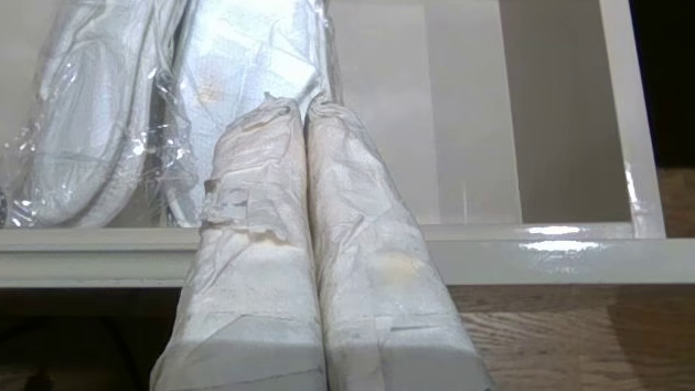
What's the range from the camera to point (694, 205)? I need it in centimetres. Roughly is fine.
From where the picture was taken, point (694, 205) is about 99 centimetres away.
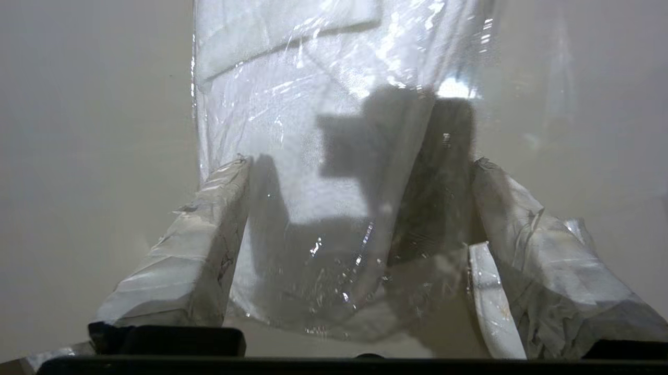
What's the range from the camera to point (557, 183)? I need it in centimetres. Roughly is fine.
From where the picture was taken, point (557, 183) is about 33 centimetres away.
